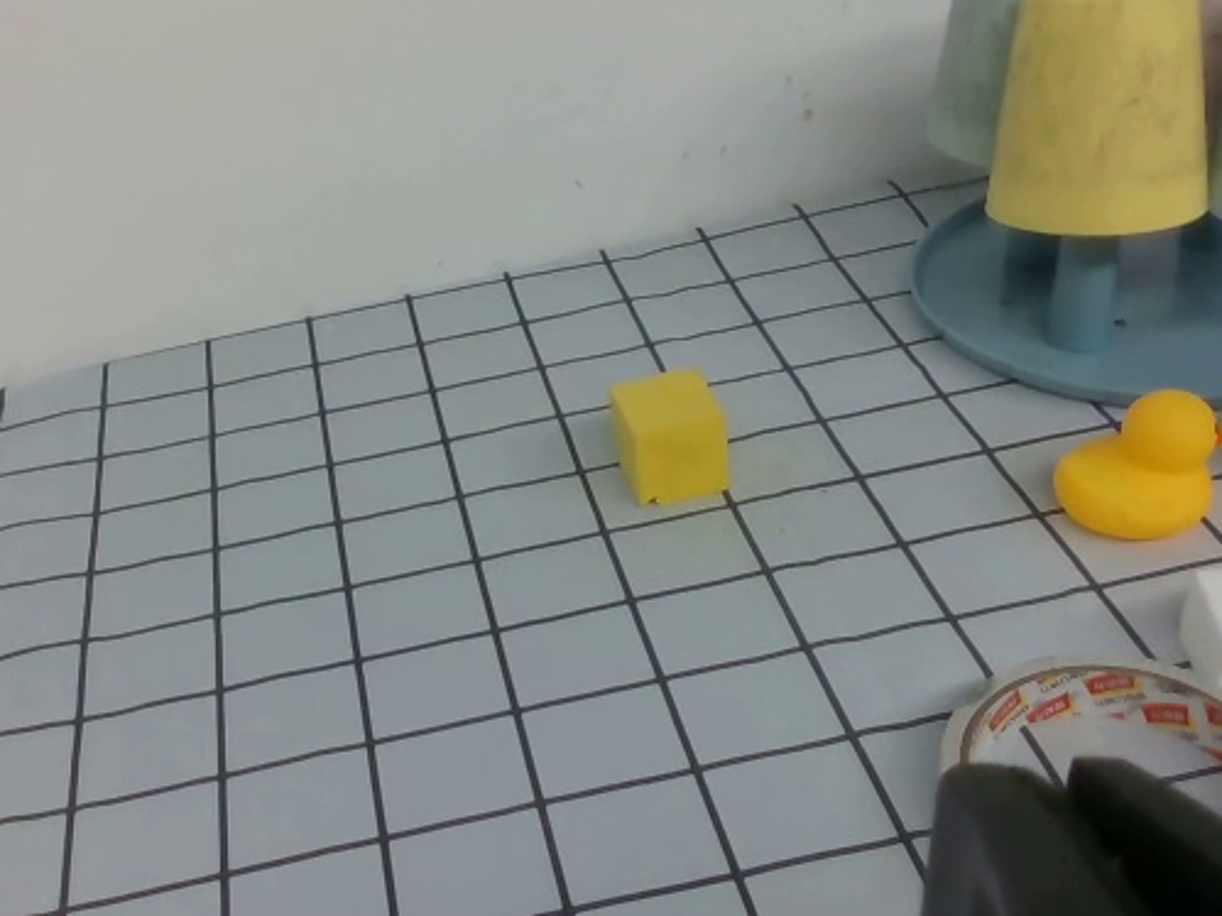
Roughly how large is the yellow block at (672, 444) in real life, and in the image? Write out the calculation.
Real size ≈ 4.6 cm
Opposite edges: (659, 377), (683, 499)
Size in the image = √((683 - 659)² + (499 - 377)²) = 124 px
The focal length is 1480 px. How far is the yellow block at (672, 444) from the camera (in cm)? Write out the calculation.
Depth = focal length · real size / size in the image = 1480 · 4.6 / 124 = 54.9 cm
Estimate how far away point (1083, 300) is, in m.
0.586
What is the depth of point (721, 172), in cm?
70.8
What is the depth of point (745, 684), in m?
0.472
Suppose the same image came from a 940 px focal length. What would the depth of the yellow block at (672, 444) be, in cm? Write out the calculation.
Depth = focal length · real size / size in the image = 940 · 4.6 / 124 = 34.9 cm
